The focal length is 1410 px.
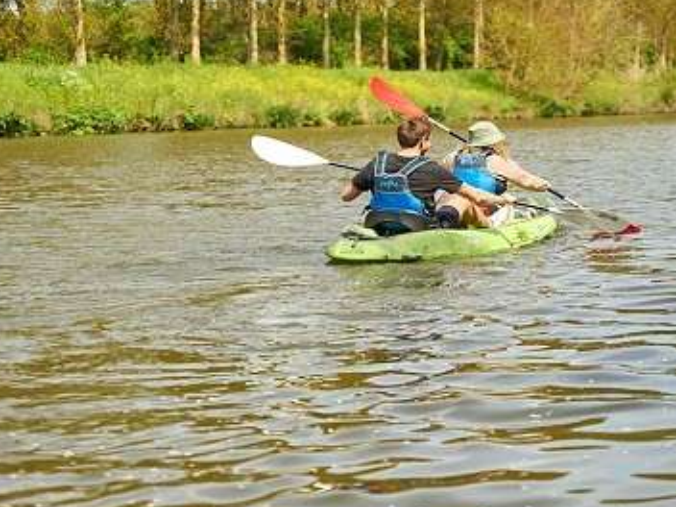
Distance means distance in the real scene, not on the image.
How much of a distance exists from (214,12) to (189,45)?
2084 mm

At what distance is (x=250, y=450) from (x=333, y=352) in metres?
2.40

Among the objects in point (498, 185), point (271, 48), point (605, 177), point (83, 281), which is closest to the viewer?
point (83, 281)

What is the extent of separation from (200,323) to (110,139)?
2935 cm

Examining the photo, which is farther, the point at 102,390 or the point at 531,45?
the point at 531,45

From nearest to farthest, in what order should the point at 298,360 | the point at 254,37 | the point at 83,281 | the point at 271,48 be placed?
the point at 298,360, the point at 83,281, the point at 254,37, the point at 271,48

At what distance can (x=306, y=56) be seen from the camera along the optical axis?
61085 mm

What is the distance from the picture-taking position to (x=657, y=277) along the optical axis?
1197 cm

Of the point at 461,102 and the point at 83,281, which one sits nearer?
the point at 83,281

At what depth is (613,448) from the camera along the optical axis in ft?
20.9

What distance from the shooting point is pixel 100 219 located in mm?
17478

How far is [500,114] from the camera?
2194 inches

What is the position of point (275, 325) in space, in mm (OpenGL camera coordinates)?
(-434, -502, -9904)

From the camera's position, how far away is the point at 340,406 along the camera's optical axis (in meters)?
7.32

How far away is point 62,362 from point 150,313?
182 centimetres

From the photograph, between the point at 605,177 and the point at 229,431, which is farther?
the point at 605,177

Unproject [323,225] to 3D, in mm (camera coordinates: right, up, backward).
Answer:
(-168, 330, -16667)

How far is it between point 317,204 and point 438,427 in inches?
503

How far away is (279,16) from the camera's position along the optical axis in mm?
52791

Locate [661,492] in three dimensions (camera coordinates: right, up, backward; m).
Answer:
(1.32, -0.98, -5.71)

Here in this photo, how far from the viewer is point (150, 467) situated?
20.5 ft

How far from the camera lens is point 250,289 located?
11.7 metres

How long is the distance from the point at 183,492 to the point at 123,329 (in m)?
4.11
